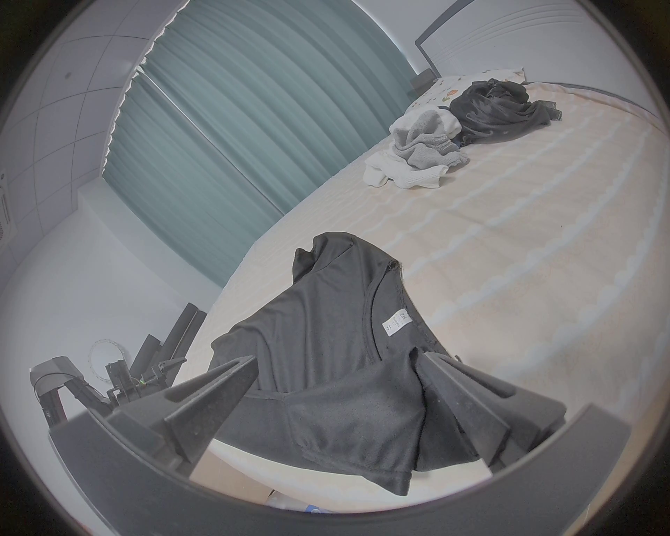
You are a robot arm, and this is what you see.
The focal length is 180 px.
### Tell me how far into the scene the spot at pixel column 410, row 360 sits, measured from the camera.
around 0.15 meters

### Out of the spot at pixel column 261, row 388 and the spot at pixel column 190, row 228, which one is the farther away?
the spot at pixel column 190, row 228

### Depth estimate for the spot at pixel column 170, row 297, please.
around 1.83 meters

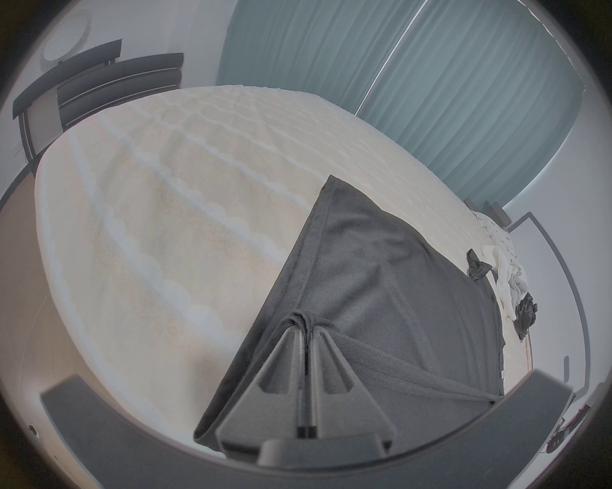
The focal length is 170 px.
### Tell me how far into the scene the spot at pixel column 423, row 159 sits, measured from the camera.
around 1.20 meters

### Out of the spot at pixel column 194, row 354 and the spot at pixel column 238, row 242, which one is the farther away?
the spot at pixel column 238, row 242

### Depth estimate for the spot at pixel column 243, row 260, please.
around 0.13 meters

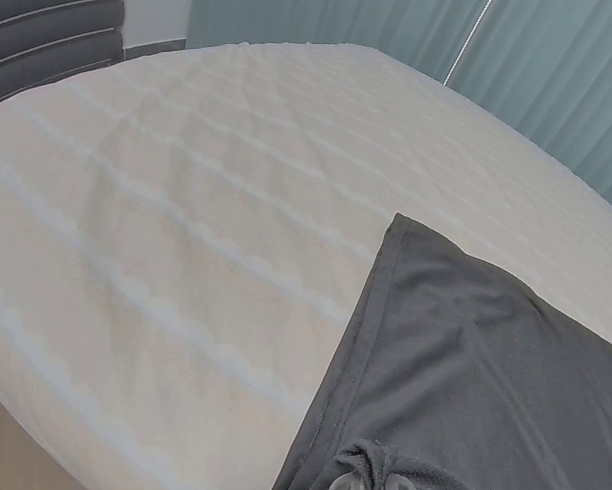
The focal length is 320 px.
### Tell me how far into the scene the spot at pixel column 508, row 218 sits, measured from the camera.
around 0.44 meters

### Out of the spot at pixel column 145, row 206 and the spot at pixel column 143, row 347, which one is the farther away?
the spot at pixel column 145, row 206

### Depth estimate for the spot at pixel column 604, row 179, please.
around 1.20 meters

